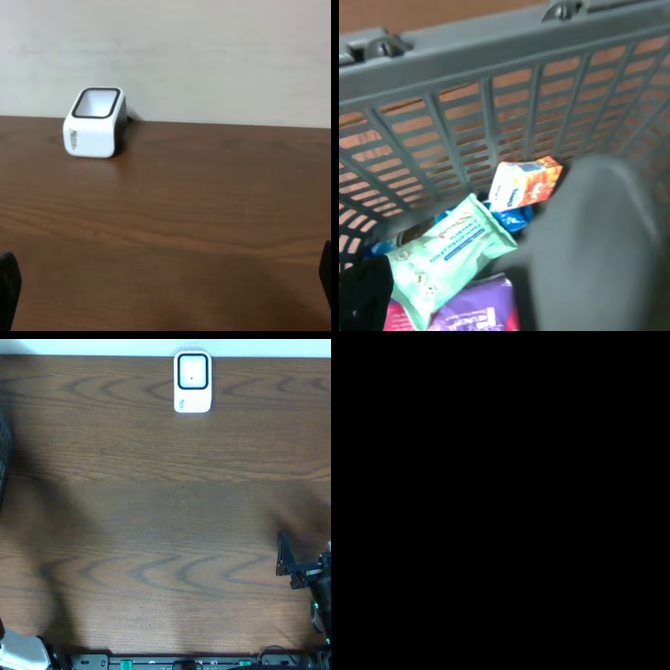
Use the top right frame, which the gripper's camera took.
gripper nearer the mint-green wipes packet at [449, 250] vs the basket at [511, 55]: The basket
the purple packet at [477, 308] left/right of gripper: Left
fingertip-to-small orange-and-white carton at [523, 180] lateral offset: 0.9 centimetres to the left
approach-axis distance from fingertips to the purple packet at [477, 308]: 12.5 centimetres
